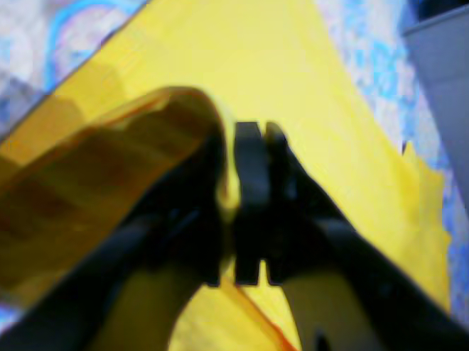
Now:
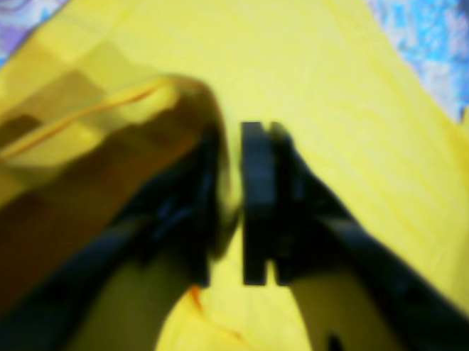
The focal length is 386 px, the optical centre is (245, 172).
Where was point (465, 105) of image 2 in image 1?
[407, 139]
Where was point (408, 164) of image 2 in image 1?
[359, 178]
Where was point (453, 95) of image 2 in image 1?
[398, 130]
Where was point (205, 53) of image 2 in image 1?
[217, 68]
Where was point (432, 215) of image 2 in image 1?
[375, 223]
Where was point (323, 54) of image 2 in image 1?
[300, 81]
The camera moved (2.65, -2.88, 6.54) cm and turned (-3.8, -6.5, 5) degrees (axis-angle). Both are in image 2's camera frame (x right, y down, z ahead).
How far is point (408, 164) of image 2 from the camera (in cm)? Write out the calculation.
Match in image 1: (359, 178)
Lens distortion: small
With the camera's turn undone = (359, 178) rotated by (3.8, 6.5, -5) degrees = (408, 140)
Parallax in y = 140 - 164 = -24 px
Pixels from centre = 140 - 172 = -32 px
Depth = (focal length * move down - pixels from centre * move ahead) / parallax = (386 * (-2.88) - (-32) * 6.54) / (-24) = (-1111.68 - (-209.28)) / (-24) = -902.4 / (-24) = 37.6 cm
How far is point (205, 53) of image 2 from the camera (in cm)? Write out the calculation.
Match in image 1: (217, 68)
Lens distortion: small
With the camera's turn undone = (217, 68) rotated by (3.8, 6.5, -5) degrees = (250, 41)
Parallax in x = 250 - 205 = 45 px
Pixels from centre = 250 - 245 = 5 px
Depth = (focal length * move right - pixels from centre * move ahead) / parallax = (386 * 2.65 - 5 * 6.54) / 45 = (1022.9 - 32.7) / 45 = 990.2 / 45 = 22.0 cm
